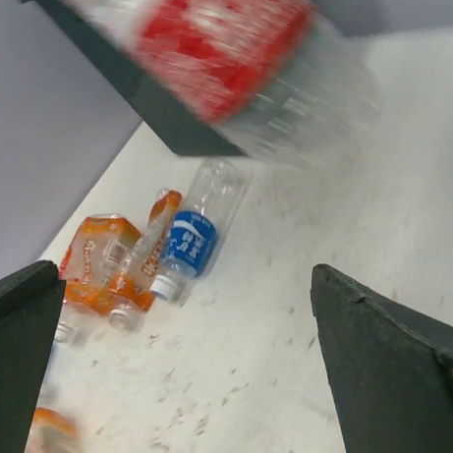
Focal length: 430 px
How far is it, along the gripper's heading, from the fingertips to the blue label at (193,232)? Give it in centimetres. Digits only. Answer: 25.7
